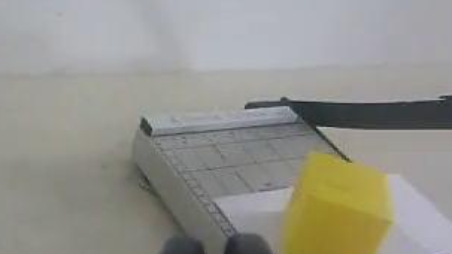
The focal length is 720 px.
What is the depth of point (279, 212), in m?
0.560
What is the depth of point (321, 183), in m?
0.505
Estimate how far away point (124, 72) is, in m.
0.754
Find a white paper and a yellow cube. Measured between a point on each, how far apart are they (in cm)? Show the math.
White paper: pixel (424, 236), depth ≈ 58.8 cm
Yellow cube: pixel (337, 220), depth ≈ 49.3 cm
Offset in the image plane ≈ 9.1 cm
Depth offset = 58.8 − 49.3 = 9.5 cm
Distance = √(offset in the image plane² + depth offset²) = √(9.1² + 9.5²) = 13.2 cm
